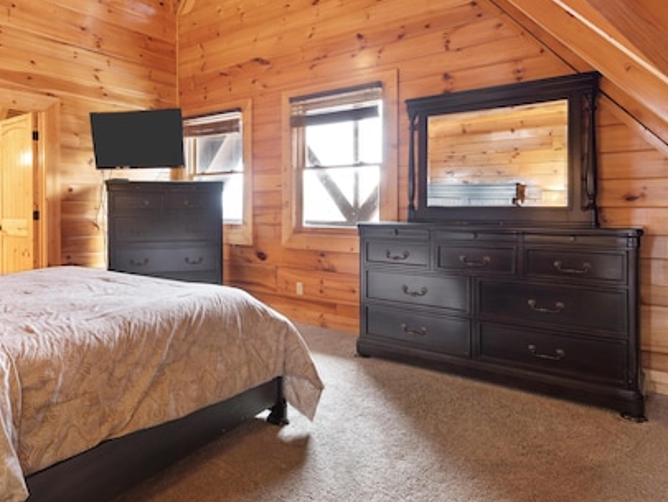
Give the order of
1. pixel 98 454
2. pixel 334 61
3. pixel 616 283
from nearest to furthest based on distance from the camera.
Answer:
pixel 98 454, pixel 616 283, pixel 334 61

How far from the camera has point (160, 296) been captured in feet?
6.64

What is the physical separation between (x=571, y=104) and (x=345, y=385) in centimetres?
218

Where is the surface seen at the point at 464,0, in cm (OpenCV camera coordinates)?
(91, -180, 353)

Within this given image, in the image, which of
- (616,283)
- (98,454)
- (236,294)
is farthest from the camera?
(616,283)

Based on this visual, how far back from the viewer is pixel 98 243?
4.50 metres

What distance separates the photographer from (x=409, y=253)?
332cm

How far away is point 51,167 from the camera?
4063mm

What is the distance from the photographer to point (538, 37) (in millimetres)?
3123

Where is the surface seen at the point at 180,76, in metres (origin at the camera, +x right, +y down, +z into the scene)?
(-1.71, -1.94, 5.06)

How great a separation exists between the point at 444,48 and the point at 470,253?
159 cm

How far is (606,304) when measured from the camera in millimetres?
2824

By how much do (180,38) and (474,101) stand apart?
11.0 ft

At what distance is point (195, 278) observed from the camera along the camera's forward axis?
14.1 ft

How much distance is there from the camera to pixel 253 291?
15.7 ft

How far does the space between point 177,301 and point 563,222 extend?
7.87 feet

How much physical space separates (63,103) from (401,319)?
3.54 m

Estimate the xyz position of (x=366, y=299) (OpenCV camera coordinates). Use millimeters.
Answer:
(206, 331, 3530)

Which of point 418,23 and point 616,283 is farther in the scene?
point 418,23

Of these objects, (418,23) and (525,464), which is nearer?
(525,464)

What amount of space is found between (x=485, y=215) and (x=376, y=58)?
1.56 metres

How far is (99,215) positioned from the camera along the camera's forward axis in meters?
4.49
